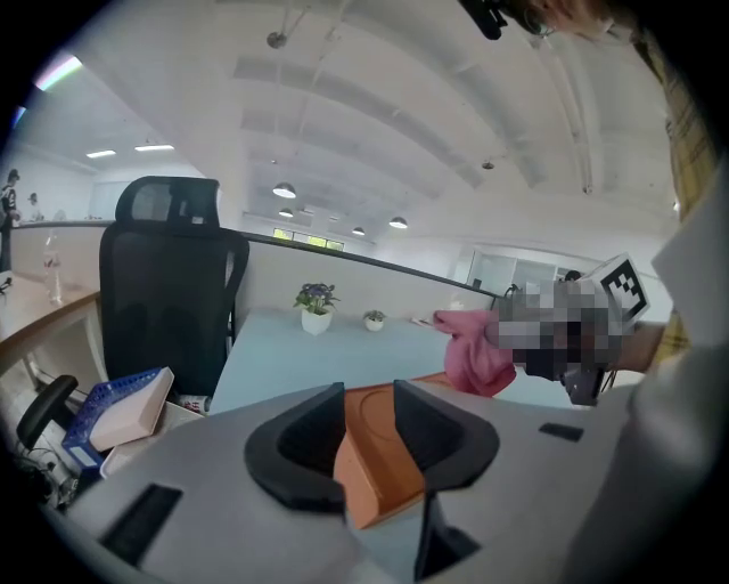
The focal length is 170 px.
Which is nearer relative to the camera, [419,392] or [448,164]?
[419,392]

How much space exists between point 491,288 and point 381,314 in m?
4.830

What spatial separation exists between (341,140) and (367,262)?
3877 millimetres

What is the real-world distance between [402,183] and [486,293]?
160.35 inches

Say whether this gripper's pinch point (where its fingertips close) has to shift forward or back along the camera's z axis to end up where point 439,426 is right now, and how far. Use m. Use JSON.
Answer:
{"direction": "back", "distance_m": 0.046}

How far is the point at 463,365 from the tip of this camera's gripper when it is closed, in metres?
0.143

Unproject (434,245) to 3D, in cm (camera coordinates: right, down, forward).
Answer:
(200.1, -145.5, 480.2)

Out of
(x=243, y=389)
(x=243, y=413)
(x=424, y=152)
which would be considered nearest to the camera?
(x=243, y=413)

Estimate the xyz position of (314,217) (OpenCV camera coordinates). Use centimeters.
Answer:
(-174.0, -258.7, 530.9)

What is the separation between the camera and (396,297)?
2.671 ft

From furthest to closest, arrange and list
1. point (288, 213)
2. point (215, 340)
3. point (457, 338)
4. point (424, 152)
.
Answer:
point (288, 213) > point (424, 152) > point (215, 340) > point (457, 338)

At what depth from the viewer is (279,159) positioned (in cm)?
332.8

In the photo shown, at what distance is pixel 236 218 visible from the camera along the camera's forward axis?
423.1 cm

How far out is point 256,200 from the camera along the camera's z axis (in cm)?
452.3

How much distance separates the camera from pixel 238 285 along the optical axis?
1.365 ft

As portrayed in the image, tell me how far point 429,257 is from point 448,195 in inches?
73.48

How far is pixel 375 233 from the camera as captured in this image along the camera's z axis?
5743 millimetres

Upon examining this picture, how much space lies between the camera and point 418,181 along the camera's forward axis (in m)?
3.883

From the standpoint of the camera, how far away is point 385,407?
193 millimetres

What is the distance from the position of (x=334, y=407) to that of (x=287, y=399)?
0.029 meters

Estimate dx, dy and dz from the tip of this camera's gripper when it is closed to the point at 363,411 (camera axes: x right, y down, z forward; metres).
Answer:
(-0.012, 0.085, 0.071)

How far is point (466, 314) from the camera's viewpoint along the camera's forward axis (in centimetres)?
20.1

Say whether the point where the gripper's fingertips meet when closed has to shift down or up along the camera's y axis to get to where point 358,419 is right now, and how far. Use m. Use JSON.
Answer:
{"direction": "down", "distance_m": 0.084}

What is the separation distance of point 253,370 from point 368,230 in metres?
5.990

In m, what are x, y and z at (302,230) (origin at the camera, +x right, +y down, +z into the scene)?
(-2.212, -2.183, 5.465)

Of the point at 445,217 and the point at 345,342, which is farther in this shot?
the point at 445,217
